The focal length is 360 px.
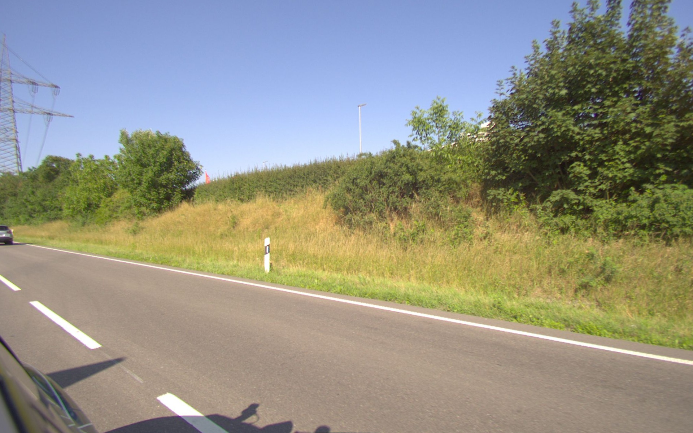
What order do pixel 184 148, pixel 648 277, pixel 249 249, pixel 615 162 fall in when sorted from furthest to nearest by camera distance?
pixel 184 148 → pixel 249 249 → pixel 615 162 → pixel 648 277

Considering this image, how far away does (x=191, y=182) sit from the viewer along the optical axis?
95.8 ft

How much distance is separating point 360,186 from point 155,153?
21166mm

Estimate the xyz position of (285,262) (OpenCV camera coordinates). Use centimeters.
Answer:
(-183, 149, 1179)

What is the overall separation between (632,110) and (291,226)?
464 inches

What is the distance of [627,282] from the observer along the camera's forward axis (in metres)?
6.93

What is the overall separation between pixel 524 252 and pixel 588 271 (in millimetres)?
1267

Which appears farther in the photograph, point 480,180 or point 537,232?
point 480,180

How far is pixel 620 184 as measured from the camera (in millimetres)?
8800

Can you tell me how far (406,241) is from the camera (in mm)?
10496

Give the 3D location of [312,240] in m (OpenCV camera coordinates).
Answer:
(-1.06, 0.94, 13.51)

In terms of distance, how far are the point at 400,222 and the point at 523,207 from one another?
3.23 meters

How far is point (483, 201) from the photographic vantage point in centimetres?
1160

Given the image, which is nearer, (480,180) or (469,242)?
(469,242)

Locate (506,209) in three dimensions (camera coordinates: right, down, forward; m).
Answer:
(4.57, -0.17, 9.94)

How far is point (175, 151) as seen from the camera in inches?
1098

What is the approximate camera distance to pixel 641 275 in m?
6.92

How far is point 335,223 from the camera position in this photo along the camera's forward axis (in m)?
14.6

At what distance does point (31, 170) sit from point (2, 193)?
19.0 m

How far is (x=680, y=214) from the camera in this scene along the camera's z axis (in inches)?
285

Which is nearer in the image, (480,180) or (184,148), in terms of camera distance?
(480,180)

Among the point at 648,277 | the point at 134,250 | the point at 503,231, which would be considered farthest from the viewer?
the point at 134,250

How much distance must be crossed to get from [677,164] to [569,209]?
245 cm
